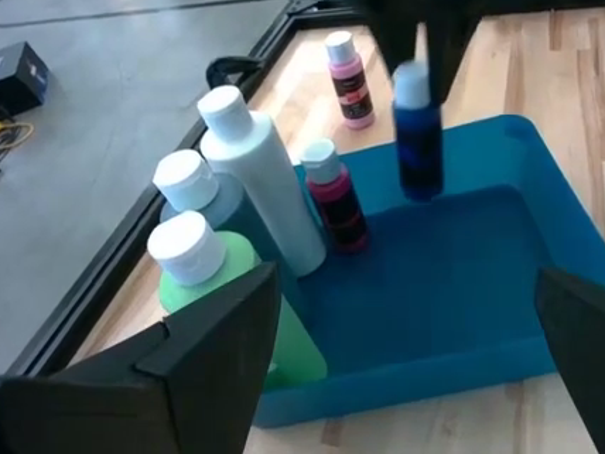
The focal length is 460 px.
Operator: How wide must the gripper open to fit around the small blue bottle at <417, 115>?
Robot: approx. 3.0 cm
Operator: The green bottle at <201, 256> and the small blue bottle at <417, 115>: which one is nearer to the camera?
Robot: the green bottle
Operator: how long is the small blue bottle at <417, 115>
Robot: approx. 10.0 cm
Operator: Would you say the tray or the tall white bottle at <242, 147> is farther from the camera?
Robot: the tray
